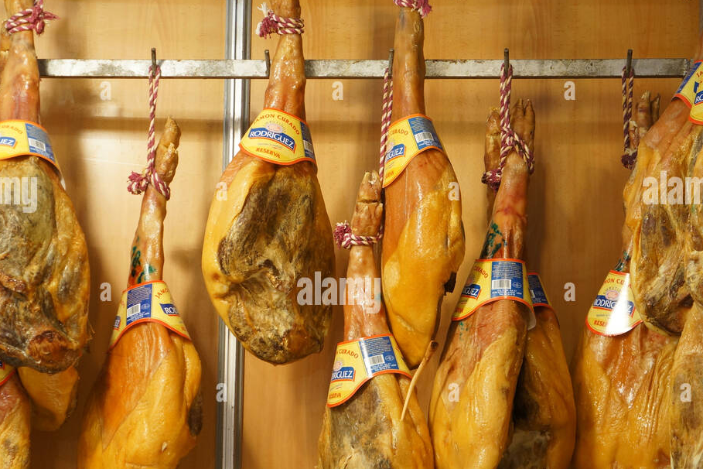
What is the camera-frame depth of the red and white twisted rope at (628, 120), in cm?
261.7
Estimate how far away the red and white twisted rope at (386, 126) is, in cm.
259.0
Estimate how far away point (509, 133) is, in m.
2.543
